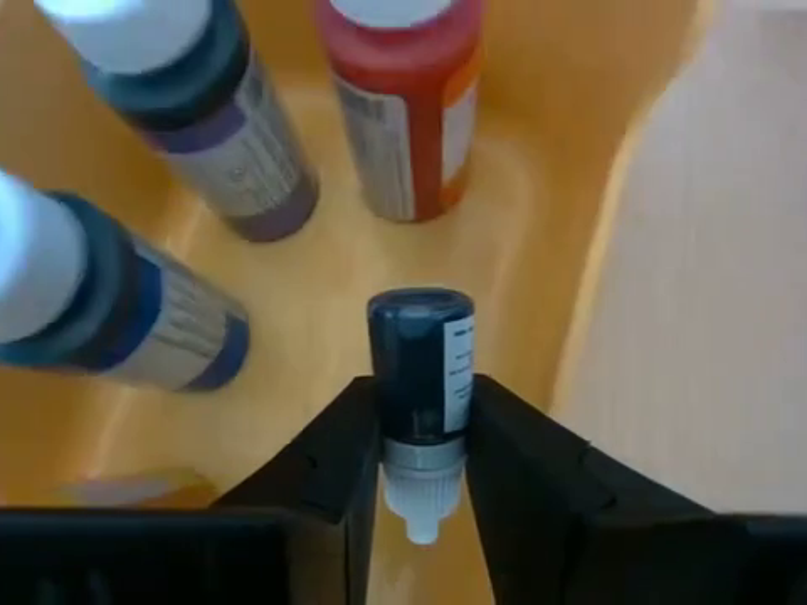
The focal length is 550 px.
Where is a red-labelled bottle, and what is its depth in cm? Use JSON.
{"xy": [402, 42], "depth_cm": 9.9}
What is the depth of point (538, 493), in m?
0.070
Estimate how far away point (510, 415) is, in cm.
8.6
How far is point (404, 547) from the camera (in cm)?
15.1
